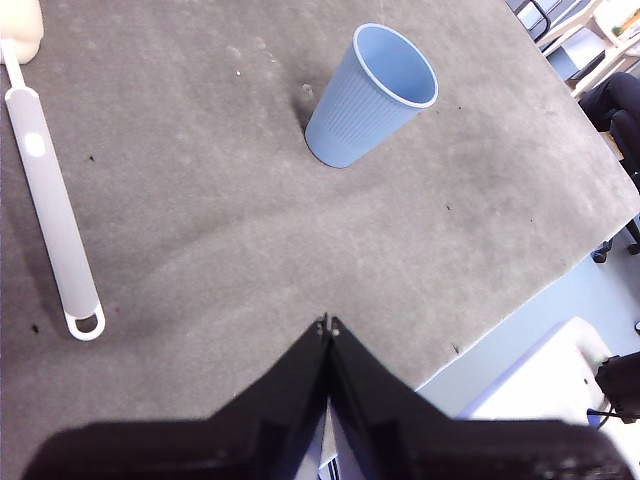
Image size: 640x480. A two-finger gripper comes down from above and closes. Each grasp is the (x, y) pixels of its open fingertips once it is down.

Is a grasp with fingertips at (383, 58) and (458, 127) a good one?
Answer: No

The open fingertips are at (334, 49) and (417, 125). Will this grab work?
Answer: Yes

